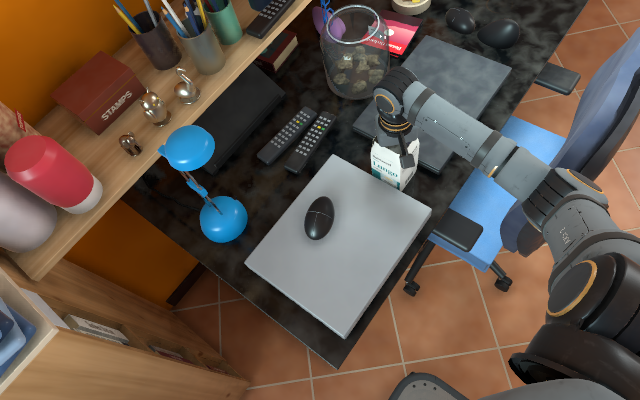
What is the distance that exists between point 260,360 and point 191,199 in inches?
31.67

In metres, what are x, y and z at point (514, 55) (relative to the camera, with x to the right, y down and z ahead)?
(0.507, -0.377, 1.132)

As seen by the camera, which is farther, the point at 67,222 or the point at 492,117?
the point at 492,117

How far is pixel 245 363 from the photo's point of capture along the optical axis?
1613mm

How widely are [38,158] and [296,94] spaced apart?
2.162 feet

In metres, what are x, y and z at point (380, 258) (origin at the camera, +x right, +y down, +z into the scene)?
(0.126, 0.121, 0.901)

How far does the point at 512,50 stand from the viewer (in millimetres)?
1140

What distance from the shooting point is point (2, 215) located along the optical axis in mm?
714

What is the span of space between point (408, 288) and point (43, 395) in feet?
3.872

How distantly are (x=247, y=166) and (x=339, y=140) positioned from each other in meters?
0.242

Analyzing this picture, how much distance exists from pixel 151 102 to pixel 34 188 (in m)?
0.253

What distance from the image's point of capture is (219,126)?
3.642ft

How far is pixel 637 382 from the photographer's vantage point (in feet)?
1.040

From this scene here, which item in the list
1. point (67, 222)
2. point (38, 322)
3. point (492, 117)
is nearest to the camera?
point (38, 322)

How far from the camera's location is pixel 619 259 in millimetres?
373

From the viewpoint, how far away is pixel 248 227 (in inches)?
40.18

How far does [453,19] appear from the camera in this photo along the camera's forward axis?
3.889ft

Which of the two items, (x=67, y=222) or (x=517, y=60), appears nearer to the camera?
(x=67, y=222)

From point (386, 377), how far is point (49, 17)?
1413mm

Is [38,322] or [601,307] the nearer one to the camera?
[601,307]

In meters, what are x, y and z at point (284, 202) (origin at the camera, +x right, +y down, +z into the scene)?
(-0.085, 0.006, 1.036)

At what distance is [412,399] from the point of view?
4.120 feet

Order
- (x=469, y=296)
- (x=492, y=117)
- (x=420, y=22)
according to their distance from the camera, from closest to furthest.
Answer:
(x=492, y=117) → (x=420, y=22) → (x=469, y=296)
